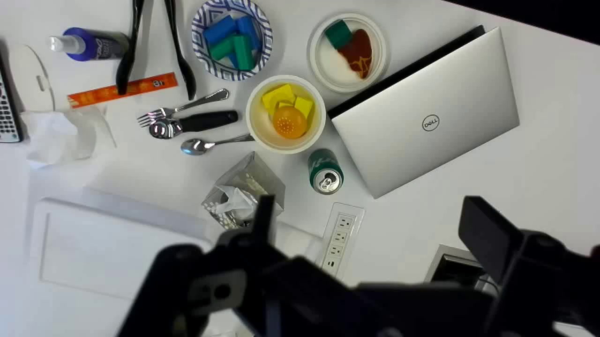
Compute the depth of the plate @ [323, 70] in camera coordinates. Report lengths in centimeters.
~68.6cm
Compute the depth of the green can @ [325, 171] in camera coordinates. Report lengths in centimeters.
~63.2cm
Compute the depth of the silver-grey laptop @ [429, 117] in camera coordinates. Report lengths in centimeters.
~68.2cm
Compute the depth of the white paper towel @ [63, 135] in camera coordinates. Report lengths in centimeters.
~70.1cm
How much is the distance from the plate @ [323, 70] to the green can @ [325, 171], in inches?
~8.2in
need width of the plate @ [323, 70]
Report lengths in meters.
~0.154m
